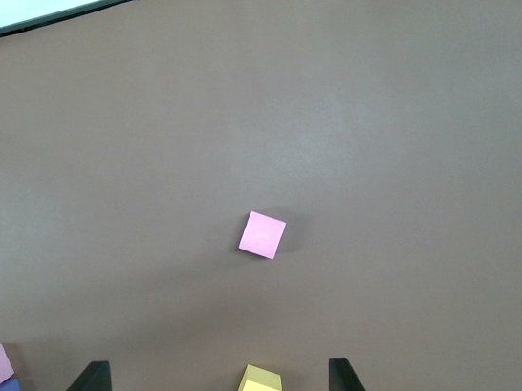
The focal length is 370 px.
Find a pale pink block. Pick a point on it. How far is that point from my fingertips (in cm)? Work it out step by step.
Where the fingertips would meet: at (220, 365), depth ≈ 16.4 cm
Pale pink block: at (263, 233), depth ≈ 59.2 cm
Forward = object depth - fingertip depth = 59.2 - 16.4 = 42.8 cm
Right of the fingertips ≈ 4.0 cm
Down from the fingertips ≈ -5.5 cm
Distance = √(forward² + right² + down²) = √(42.8² + 4.0² + (-5.5)²) = 43.3 cm
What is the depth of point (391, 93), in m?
0.620
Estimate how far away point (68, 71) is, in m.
0.633
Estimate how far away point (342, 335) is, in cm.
66.2
